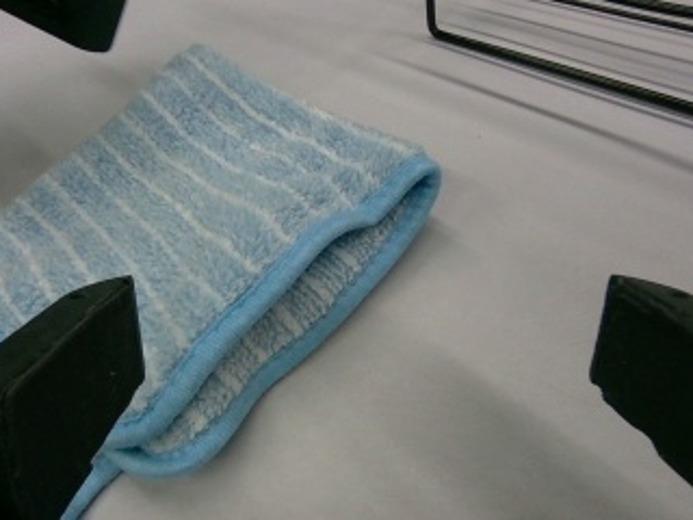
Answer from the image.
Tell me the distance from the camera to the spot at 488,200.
182 millimetres
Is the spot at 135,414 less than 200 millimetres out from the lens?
Yes
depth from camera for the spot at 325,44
266 millimetres
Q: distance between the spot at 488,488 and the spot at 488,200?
102 millimetres
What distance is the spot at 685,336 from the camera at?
73 millimetres
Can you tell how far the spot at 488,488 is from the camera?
127 millimetres
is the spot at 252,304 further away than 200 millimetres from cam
No
